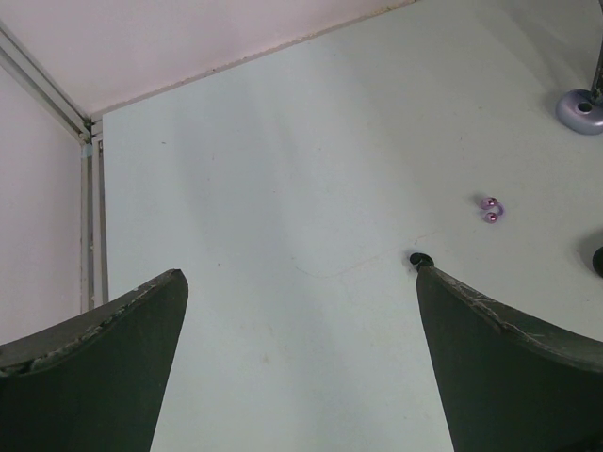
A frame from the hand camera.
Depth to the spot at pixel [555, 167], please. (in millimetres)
Depth: 465 millimetres.
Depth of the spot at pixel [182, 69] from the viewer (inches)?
Somewhere near 26.3 inches.
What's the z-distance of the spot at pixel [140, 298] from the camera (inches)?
It's 4.4 inches away.
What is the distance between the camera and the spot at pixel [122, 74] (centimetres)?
Maybe 65.1 centimetres.
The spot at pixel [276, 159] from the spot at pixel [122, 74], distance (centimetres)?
About 31.4 centimetres, straight-line.
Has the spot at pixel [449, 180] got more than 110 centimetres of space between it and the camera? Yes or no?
no
